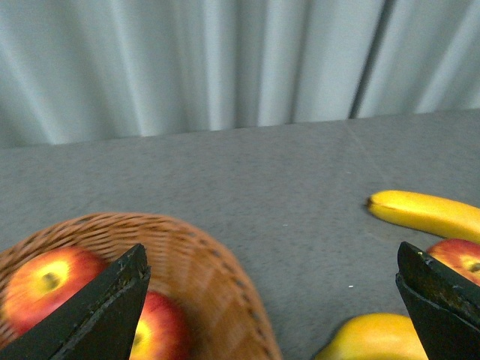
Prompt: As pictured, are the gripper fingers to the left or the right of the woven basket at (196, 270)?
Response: Right

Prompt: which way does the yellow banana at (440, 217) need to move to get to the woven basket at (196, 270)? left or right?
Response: Left

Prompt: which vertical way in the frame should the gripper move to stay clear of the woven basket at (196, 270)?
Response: Up

